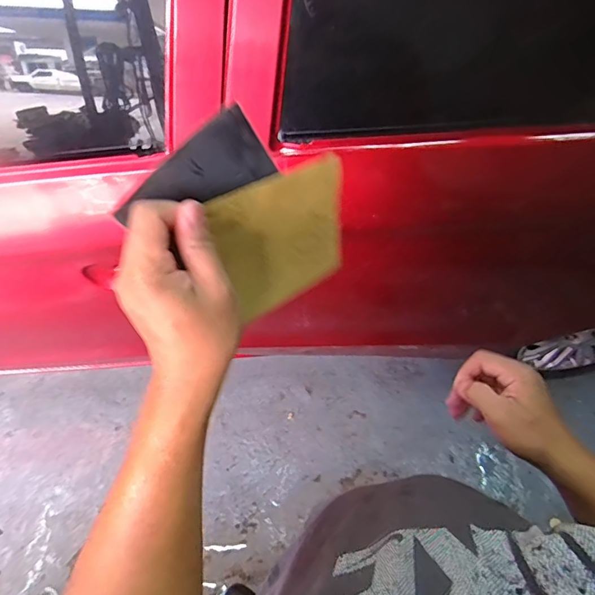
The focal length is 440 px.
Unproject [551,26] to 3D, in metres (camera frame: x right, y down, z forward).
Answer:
(0.418, -0.445, 0.727)

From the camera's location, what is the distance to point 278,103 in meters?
0.68

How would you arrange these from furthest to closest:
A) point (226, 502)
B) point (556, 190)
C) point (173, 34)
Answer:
point (226, 502) > point (556, 190) > point (173, 34)

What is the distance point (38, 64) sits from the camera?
150.0cm

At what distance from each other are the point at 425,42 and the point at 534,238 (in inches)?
21.35

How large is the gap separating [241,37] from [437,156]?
1.754 ft

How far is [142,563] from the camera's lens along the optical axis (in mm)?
295

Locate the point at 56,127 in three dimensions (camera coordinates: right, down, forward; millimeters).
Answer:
(-859, -605, 1580)

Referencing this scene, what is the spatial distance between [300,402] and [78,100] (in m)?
1.29

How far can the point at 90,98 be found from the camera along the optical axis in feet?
4.92

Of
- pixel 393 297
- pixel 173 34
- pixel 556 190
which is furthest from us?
pixel 393 297

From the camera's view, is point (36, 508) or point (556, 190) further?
point (36, 508)

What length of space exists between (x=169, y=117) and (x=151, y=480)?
0.57m

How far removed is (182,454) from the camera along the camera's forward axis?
0.31 meters

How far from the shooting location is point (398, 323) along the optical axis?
49.29 inches

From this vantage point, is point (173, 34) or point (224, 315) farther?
point (173, 34)

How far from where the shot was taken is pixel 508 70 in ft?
3.00

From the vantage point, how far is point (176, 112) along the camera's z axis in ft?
2.23

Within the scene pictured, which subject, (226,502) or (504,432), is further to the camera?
(226,502)

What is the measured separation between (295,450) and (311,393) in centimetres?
20.5

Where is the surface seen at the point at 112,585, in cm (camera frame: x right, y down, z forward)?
(-12.0, 18.6, 28.7)

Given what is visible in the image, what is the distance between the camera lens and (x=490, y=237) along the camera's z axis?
111.4cm

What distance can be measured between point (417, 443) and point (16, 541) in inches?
49.81
